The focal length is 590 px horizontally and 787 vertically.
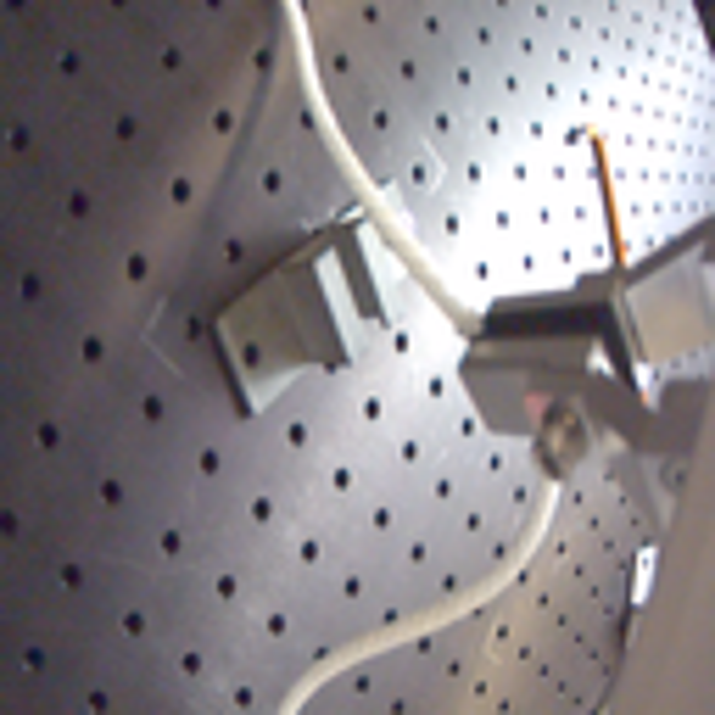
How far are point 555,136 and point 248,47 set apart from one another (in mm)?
181

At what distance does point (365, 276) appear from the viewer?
0.200 m

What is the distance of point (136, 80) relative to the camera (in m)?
0.174

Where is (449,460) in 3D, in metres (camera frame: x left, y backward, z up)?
(-0.039, -0.261, -0.033)

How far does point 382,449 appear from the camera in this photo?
0.239 meters

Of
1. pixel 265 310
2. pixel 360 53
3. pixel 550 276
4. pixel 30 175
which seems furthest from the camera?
pixel 550 276

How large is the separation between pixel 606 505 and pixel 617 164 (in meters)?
0.163

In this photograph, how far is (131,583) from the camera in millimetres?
180

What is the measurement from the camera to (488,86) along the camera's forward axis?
27.0 centimetres

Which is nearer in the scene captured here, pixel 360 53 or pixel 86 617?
pixel 86 617

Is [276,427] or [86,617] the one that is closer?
[86,617]

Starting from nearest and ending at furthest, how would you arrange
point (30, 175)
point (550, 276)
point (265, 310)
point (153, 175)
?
point (30, 175) < point (153, 175) < point (265, 310) < point (550, 276)

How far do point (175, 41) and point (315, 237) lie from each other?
0.074 meters

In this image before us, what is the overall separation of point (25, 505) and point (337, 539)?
11.8cm

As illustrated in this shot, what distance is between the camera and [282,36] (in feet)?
0.671

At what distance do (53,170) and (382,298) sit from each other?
0.114 m

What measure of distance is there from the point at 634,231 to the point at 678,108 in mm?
119

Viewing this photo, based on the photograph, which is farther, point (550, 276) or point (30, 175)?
point (550, 276)

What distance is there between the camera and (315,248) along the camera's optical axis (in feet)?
0.676

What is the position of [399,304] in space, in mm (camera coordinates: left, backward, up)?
(-13, -206, 15)

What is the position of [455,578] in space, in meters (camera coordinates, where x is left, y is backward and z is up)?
(-0.044, -0.268, -0.077)

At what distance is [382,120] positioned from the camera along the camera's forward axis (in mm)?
238

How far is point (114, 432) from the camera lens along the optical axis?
0.576 ft
